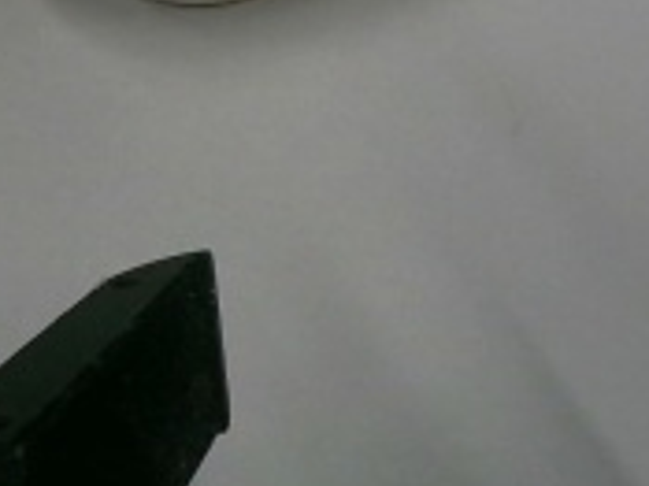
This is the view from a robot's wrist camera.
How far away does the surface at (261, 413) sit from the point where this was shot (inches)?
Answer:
about 5.2 inches
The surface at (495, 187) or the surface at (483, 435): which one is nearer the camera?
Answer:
the surface at (483, 435)
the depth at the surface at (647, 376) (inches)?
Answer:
about 5.5 inches
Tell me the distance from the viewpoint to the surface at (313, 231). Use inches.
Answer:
about 5.8 inches
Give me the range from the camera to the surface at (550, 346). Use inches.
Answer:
about 5.6 inches
